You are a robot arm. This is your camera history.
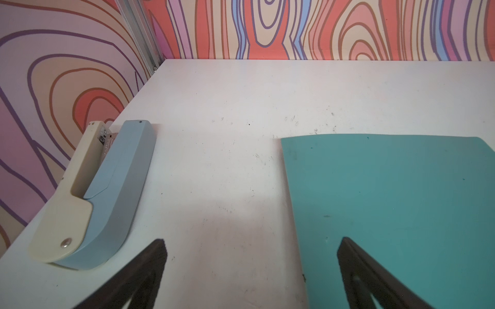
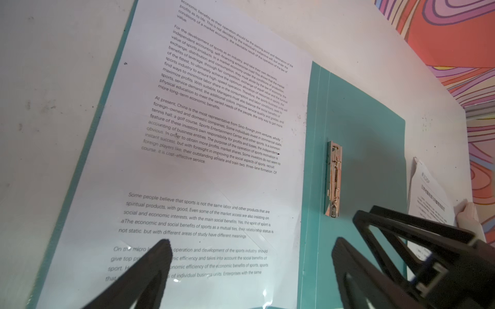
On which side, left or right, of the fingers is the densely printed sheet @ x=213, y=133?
Left
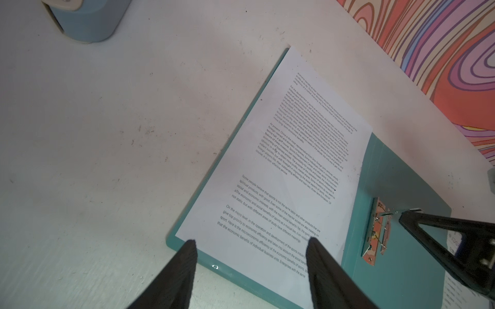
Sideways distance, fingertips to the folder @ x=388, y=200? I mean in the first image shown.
Right: 14 cm
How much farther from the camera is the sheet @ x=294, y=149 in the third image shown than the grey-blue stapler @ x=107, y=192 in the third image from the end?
10 cm
